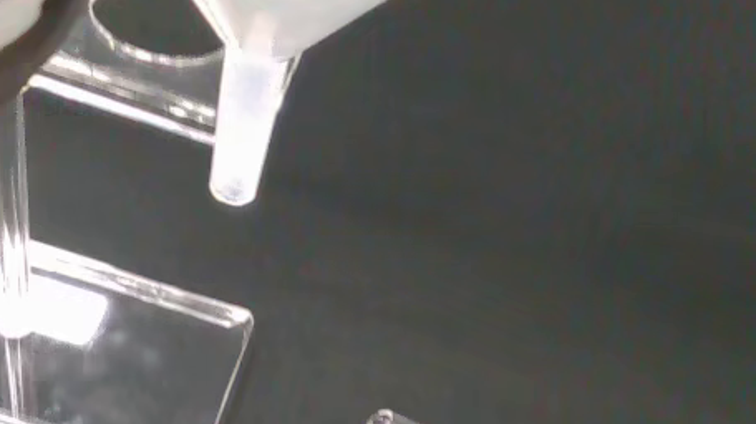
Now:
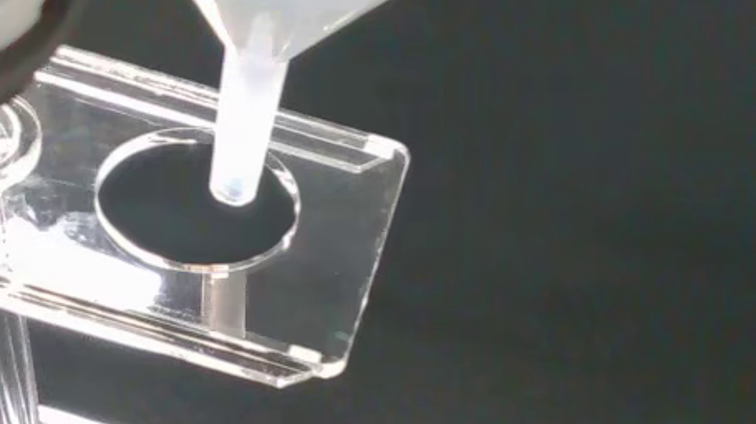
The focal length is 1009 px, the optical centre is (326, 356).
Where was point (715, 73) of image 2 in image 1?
[604, 11]
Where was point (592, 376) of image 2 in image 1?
[481, 245]
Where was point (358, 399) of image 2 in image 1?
[287, 252]
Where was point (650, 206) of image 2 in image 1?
[541, 116]
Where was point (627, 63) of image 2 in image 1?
out of view
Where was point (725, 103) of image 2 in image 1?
[612, 37]
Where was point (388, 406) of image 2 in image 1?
[311, 259]
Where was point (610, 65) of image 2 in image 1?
out of view
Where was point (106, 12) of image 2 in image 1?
out of view
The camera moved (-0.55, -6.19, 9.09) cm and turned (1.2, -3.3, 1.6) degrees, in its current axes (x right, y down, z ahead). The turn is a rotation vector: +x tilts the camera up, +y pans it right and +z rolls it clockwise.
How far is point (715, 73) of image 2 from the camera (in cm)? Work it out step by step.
Same point in image 1: (604, 11)
Lens distortion: small
With the camera's turn undone = (604, 11) rotated by (-1.2, 3.3, -1.6) degrees = (656, 20)
Disparity in x = 656 − 715 = -59 px
Pixels from centre = 656 − 326 = 330 px
Depth = (focal length × move right − pixels from centre × move ahead) ÷ disparity = (1009 × (-0.55) − 330 × 9.09) ÷ (-59) = (-554.95 − 2999.7) ÷ (-59) = -3554.65 ÷ (-59) = 60.2 cm
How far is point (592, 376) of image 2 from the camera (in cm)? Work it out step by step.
Same point in image 1: (481, 245)
Lens distortion: small
With the camera's turn undone = (481, 245) rotated by (-1.2, 3.3, -1.6) degrees = (538, 260)
Disparity in y = 260 − 376 = -116 px
Pixels from centre = 260 − 356 = -96 px
Depth = (focal length × move down − pixels from centre × move ahead) ÷ disparity = (1009 × (-6.19) − (-96) × 9.09) ÷ (-116) = (-6245.71 − (-872.64)) ÷ (-116) = -5373.07 ÷ (-116) = 46.3 cm
